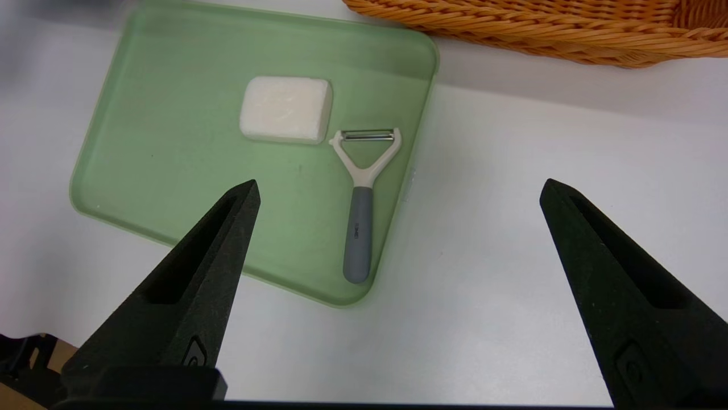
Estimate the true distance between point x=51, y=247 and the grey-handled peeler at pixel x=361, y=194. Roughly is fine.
Roughly 39cm in a straight line.

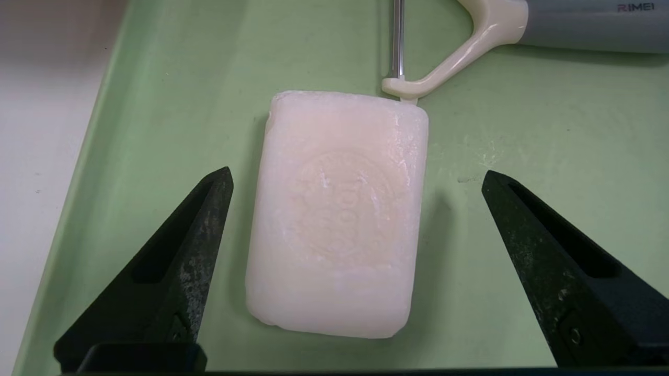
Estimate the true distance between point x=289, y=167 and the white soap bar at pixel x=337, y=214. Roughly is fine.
Roughly 2cm in a straight line.

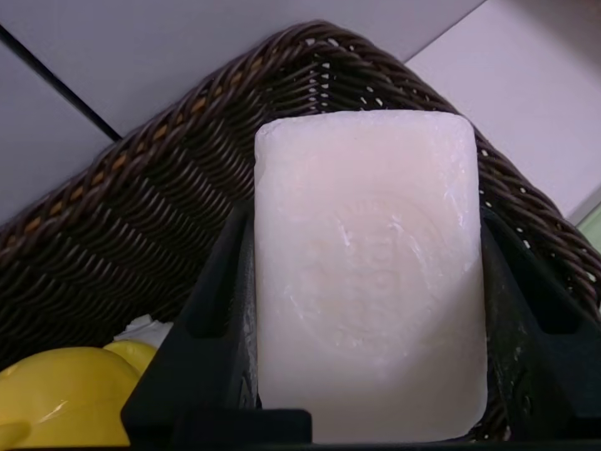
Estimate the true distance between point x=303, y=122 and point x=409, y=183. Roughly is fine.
Roughly 3cm in a straight line.

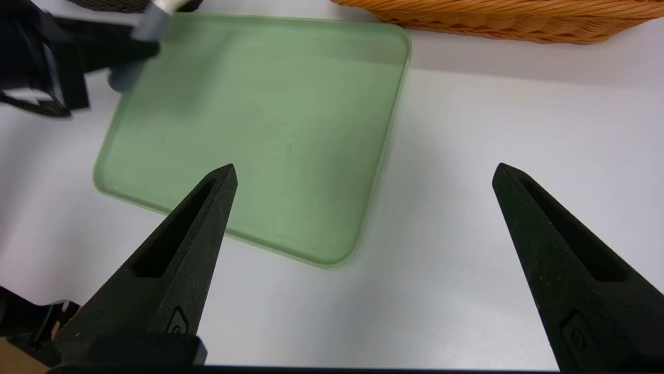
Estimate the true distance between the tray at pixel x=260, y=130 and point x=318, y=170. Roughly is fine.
Roughly 9cm in a straight line.

